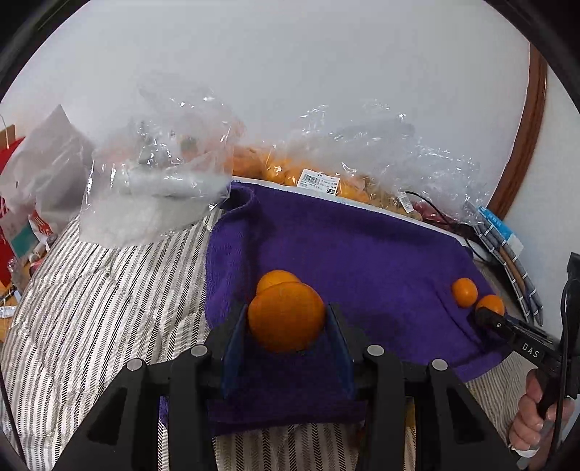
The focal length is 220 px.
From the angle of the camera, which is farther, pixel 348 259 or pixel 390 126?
pixel 390 126

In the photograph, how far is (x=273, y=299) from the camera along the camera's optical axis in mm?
108

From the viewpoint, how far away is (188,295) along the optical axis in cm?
16.1

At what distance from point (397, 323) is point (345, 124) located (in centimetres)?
33.2

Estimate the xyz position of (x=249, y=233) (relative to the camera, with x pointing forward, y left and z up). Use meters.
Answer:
(0.181, 0.031, 0.014)

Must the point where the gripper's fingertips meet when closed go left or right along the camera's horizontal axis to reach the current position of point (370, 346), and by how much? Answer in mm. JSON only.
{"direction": "right", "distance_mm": 33}

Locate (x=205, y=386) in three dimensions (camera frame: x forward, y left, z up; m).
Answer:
(0.062, 0.028, -0.046)

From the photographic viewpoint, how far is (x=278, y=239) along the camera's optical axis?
228mm

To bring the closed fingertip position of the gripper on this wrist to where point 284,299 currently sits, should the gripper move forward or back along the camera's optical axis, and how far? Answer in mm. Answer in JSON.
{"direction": "back", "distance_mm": 22}

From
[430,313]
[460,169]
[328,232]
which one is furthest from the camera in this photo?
[460,169]

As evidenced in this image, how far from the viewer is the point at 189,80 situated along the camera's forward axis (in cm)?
26.5

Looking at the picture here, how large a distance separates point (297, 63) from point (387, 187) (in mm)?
262

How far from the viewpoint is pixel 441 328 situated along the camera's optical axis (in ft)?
0.60

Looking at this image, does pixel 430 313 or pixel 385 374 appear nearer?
pixel 385 374

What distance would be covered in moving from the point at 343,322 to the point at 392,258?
0.19m

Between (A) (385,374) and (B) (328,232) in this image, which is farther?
(B) (328,232)

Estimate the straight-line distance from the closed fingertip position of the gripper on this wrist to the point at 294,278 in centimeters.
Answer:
2.8

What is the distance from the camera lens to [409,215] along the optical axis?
322mm

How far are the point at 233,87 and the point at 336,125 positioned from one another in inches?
7.48

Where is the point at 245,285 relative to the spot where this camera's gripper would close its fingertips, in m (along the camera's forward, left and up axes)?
(0.015, 0.027, 0.012)

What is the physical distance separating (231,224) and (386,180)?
296 mm

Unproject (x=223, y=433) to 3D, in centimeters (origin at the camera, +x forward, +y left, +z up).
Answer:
(9.3, 3.7, -10.6)

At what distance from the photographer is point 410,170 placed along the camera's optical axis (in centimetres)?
35.1

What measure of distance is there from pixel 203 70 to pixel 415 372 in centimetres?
43.8

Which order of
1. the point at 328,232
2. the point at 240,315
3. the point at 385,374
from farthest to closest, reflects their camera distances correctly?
the point at 328,232 > the point at 240,315 > the point at 385,374

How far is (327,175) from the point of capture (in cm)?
32.1

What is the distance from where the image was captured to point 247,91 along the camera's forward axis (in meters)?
0.30
